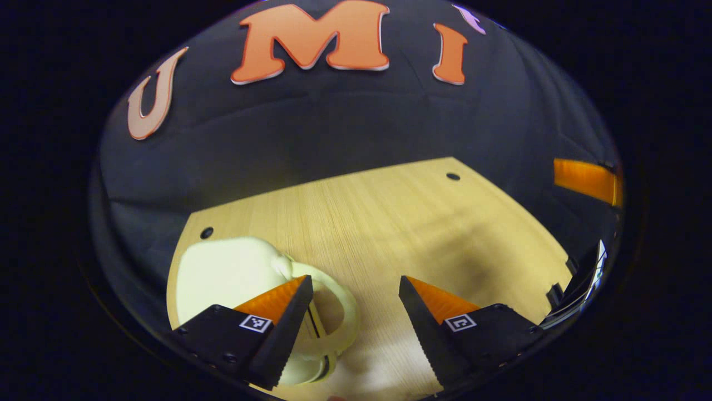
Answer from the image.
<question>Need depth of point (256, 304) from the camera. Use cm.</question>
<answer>8.2 cm</answer>
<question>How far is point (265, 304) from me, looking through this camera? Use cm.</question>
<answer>8.5 cm</answer>
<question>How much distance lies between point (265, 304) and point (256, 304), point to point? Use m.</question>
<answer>0.006 m</answer>
